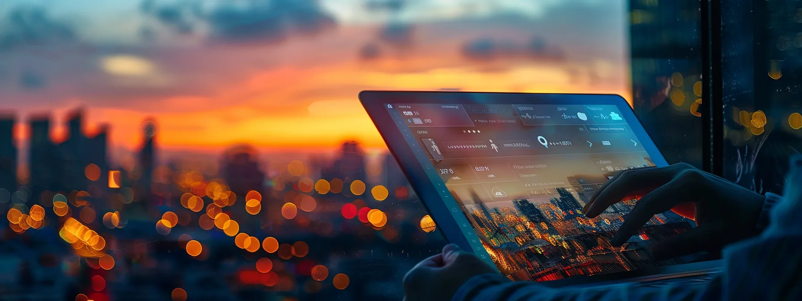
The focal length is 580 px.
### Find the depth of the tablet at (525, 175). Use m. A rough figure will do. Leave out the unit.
0.50

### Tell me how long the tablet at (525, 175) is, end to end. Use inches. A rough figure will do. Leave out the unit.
12

